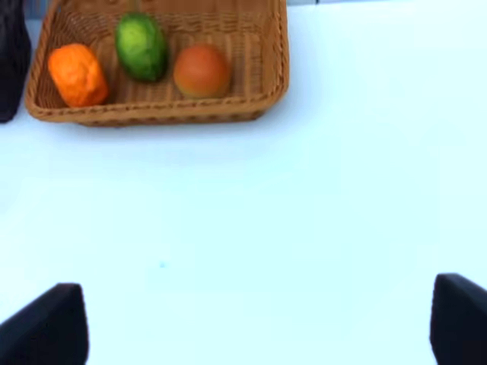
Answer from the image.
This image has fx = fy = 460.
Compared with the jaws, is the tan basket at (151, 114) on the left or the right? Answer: left
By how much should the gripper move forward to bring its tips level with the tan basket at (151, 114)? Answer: 387 mm
